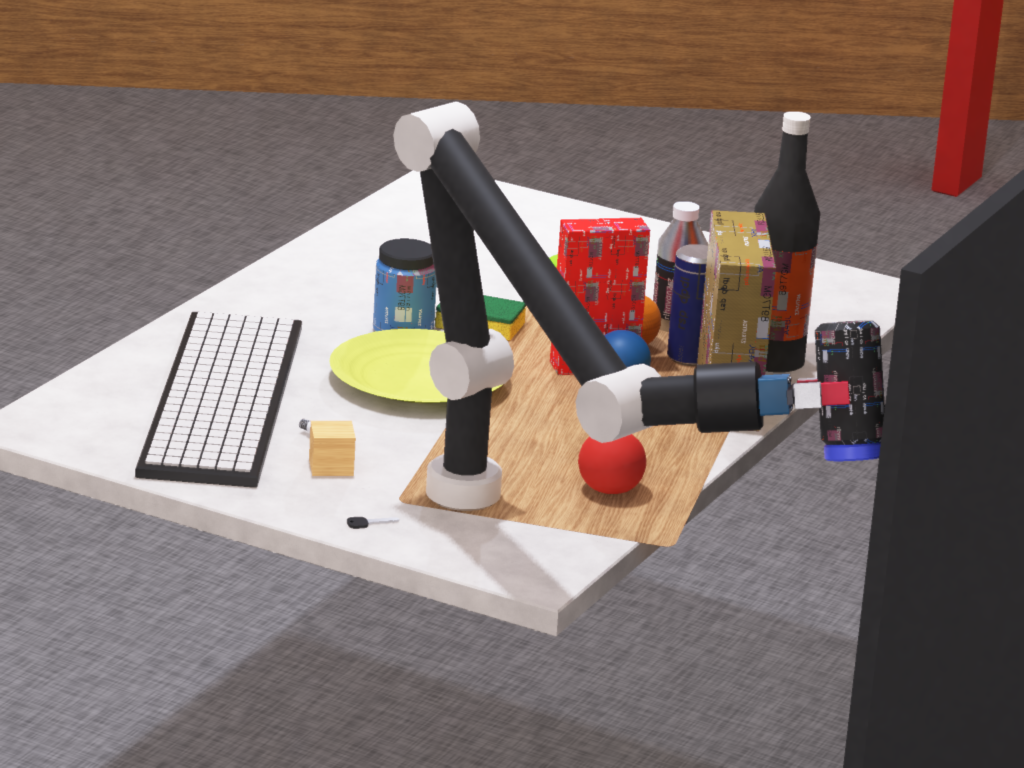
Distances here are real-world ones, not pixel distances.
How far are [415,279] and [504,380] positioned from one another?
1.376 feet

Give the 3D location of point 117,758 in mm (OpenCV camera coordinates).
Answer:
(-508, 482, 4584)

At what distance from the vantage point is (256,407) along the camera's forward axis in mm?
3902

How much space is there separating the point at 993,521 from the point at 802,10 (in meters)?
3.486

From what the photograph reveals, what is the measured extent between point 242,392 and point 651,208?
2.680 metres

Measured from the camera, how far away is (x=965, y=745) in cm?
373.5

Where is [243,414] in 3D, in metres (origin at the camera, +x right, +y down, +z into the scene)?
(-0.293, 0.033, 3.883)

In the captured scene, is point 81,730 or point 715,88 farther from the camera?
point 715,88

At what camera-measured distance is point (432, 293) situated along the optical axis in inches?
162.55

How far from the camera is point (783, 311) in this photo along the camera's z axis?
161.24 inches

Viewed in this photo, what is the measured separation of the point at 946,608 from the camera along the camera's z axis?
3.548 metres

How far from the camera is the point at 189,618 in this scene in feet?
16.238

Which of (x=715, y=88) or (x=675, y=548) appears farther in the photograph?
(x=715, y=88)

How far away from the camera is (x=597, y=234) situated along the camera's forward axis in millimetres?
4016

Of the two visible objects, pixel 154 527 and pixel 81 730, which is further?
pixel 154 527

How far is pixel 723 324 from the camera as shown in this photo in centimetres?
391.7

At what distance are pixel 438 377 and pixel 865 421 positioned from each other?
56.5cm
